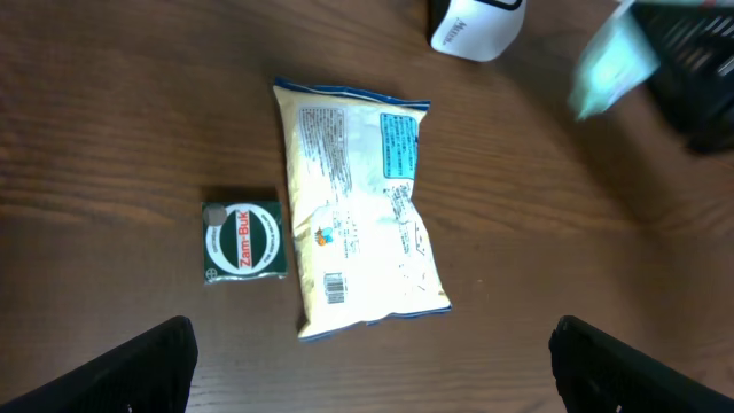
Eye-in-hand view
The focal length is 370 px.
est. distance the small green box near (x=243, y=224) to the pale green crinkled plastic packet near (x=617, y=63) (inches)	11
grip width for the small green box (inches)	2
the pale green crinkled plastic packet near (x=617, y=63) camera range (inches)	9
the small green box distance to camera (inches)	12
